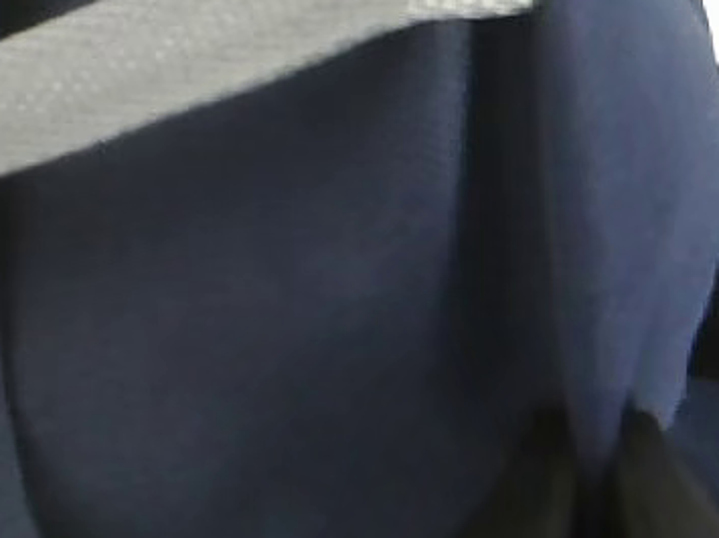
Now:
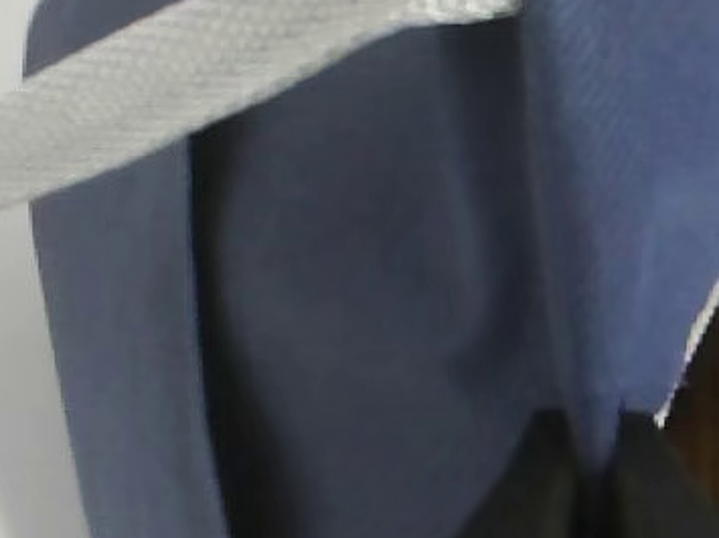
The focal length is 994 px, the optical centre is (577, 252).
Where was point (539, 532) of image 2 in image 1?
on the gripper
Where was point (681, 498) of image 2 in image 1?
on the gripper
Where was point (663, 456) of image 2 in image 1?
on the gripper
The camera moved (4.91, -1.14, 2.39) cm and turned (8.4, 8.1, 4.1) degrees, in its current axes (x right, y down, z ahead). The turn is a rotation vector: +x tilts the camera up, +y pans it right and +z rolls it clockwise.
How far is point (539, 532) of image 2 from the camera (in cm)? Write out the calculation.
Match in image 1: it moves with the camera, so can't triangulate
Depth ≈ 8.9 cm
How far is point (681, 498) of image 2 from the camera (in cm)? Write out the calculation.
Match in image 1: it moves with the camera, so can't triangulate
Depth ≈ 9.6 cm
